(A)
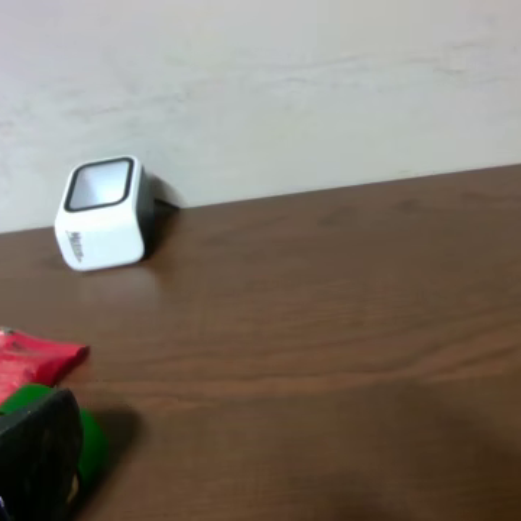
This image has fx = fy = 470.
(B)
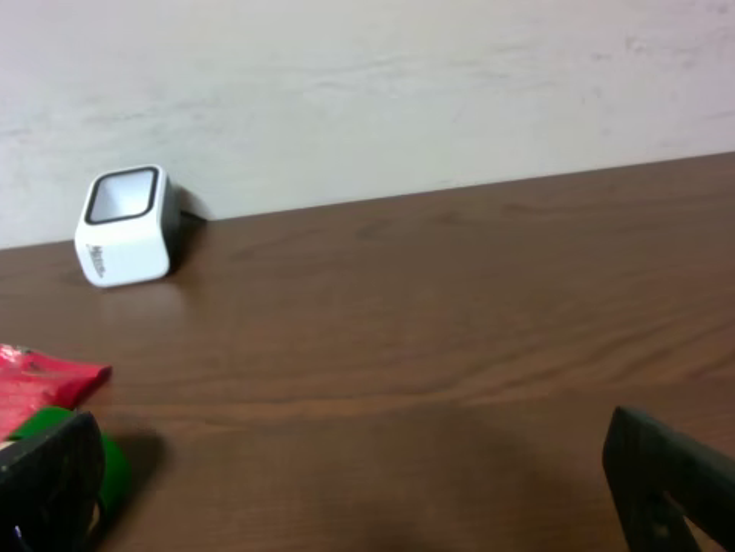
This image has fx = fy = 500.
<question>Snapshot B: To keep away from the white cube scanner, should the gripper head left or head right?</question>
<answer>right</answer>
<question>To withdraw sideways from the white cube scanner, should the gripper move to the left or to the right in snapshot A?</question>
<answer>right</answer>
